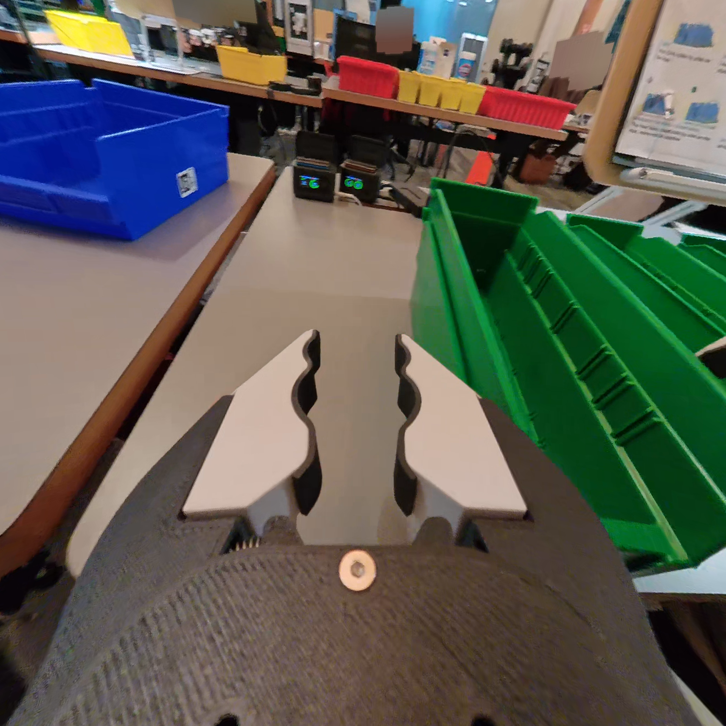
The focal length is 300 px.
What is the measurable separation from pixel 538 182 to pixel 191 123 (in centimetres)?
483.7

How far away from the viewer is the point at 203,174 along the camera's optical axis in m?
0.460

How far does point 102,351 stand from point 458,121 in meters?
1.833

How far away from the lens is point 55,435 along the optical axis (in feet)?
0.626

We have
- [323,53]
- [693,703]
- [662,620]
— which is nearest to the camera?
[693,703]

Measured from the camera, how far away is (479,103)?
1477 millimetres

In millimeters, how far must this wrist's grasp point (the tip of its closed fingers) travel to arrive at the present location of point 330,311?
192

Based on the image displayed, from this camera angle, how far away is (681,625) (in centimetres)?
35.4

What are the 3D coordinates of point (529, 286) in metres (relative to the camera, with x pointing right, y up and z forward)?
(0.149, 0.068, 0.272)

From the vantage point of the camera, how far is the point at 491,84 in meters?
1.752

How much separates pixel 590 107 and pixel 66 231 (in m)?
5.072

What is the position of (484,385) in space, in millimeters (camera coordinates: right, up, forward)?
(55, -10, 139)

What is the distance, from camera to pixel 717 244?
1.284ft

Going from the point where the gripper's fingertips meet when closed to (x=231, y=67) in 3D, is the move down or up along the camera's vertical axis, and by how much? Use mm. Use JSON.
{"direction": "up", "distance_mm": 1337}

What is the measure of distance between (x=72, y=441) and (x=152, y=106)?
566mm

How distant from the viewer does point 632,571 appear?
0.437ft

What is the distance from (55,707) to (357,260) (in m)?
0.428

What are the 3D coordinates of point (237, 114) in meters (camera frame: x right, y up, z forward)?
(-0.622, 1.231, 1.506)

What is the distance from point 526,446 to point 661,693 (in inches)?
1.69

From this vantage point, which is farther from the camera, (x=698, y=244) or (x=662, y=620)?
(x=698, y=244)

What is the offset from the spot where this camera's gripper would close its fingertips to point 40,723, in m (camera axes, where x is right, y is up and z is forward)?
(-0.041, -0.061, -0.114)

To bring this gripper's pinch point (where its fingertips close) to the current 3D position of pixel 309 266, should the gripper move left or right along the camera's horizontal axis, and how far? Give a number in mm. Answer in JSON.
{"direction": "left", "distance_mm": 69}

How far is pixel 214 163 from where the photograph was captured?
1.571 ft

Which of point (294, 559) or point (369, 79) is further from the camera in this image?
point (369, 79)

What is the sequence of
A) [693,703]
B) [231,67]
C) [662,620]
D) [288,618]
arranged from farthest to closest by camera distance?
[231,67]
[662,620]
[693,703]
[288,618]

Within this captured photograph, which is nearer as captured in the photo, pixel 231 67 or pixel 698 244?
pixel 698 244

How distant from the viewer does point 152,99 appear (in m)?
0.479
